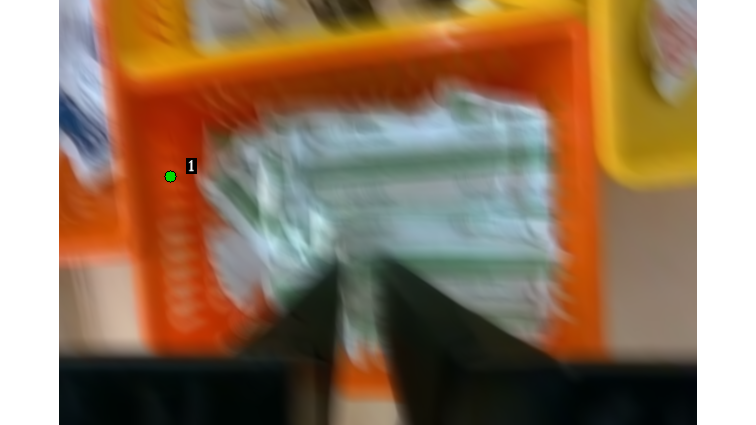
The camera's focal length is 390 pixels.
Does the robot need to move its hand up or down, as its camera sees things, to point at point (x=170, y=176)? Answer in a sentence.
Seen from the hand camera, aiming at point (x=170, y=176) calls for a shift up.
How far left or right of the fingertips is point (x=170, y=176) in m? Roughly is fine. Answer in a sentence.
The sideways correction needed to align the end effector with point (x=170, y=176) is 0.07 m left.
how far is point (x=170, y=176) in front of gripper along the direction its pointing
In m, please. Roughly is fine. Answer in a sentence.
The fingertips would draw even with point (x=170, y=176) after a forward move of 0.05 m.
